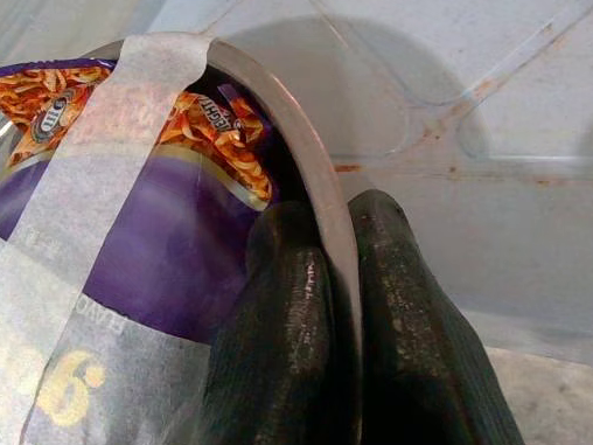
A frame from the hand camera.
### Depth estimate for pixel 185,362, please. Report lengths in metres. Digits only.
0.102

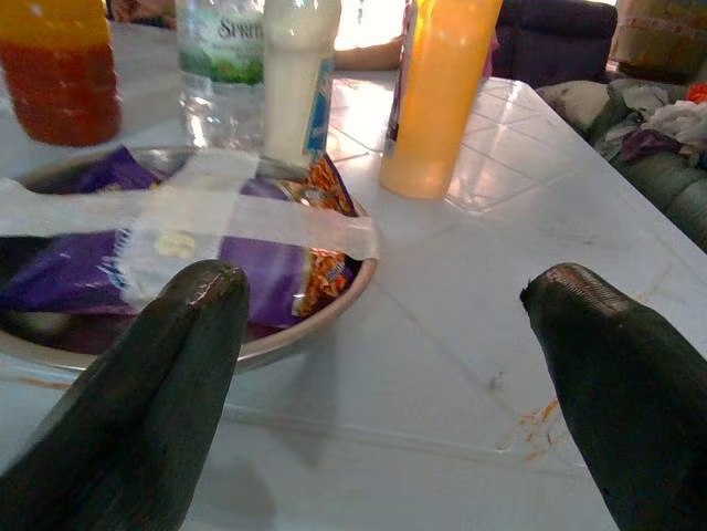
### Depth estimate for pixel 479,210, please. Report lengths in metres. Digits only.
0.339

